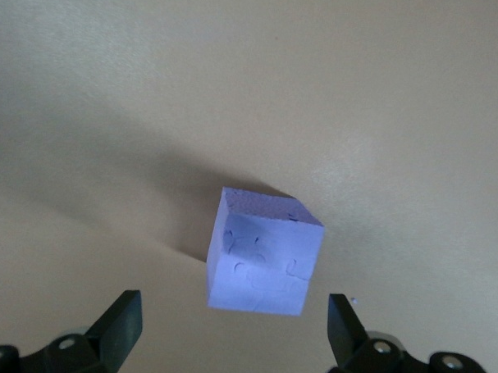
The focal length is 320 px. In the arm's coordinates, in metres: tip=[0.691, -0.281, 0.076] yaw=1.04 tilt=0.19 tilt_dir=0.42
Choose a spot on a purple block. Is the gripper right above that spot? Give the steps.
Purple block: pixel (266, 241)
Spot straight below the gripper: (231, 287)
Error right in the image ≈ 0.021 m
Error up in the image ≈ 0.027 m
Image right, in the arm's axes = (cos(yaw), sin(yaw)) = (cos(1.04), sin(1.04)) = (0.506, 0.862)
Image up, in the arm's axes = (-sin(yaw), cos(yaw)) = (-0.862, 0.506)
Move = error right * image right + error up * image up = 0.021 * (0.506, 0.862) + 0.027 * (-0.862, 0.506) = (-0.013, 0.032) m
Target = tip + move = (0.691, -0.281) + (-0.013, 0.032) = (0.678, -0.249) m
Length of the move = sqrt((-0.013)^2 + 0.032^2) = 0.035 m
Lined up (within 0.02 m)? 0.035 >= 0.02, so no
